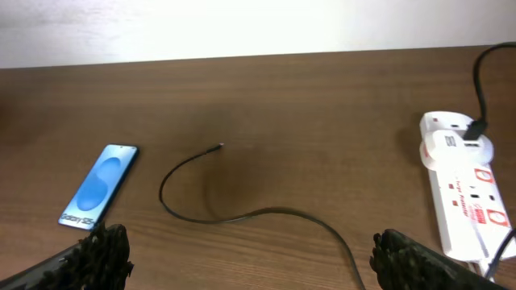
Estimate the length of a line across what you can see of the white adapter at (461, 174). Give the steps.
Physical size ≈ 21.6 cm
Edges: (447, 112), (485, 271)
Size in the image = sqrt((485 - 447)^2 + (271 - 112)^2) = 163 px
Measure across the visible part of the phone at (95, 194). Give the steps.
Physical size ≈ 15.4 cm
Edges: (75, 226), (127, 146)
Size in the image = sqrt((127 - 75)^2 + (226 - 146)^2) = 95 px
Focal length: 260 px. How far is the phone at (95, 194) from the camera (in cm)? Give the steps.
Depth = focal length * physical size / size in the image = 260 * 15.4 / 95 = 42.1 cm
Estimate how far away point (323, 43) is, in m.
0.541
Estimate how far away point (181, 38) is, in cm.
58.7
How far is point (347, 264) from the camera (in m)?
0.316
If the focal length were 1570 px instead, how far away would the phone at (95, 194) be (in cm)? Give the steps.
Depth = focal length * physical size / size in the image = 1570 * 15.4 / 95 = 254.5 cm
